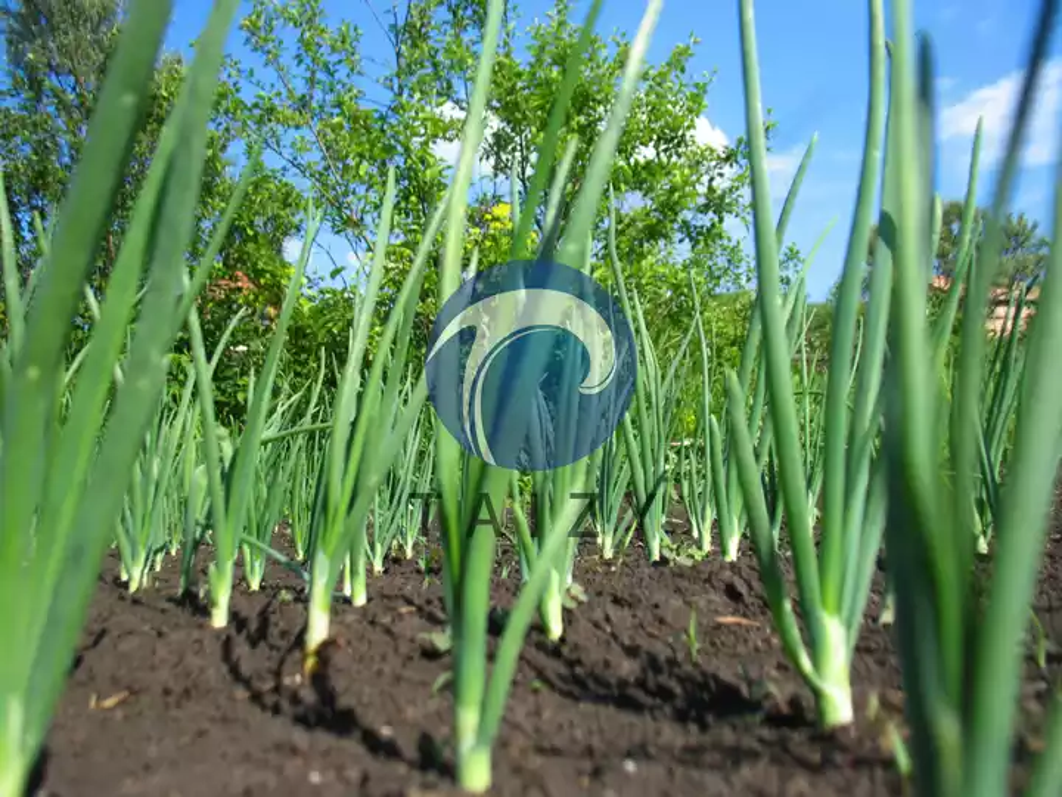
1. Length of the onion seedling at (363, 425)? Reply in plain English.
I'd put the onion seedling at (363, 425) at 28.0 cm.
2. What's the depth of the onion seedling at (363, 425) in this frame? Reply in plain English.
I'd say 63.3 cm.
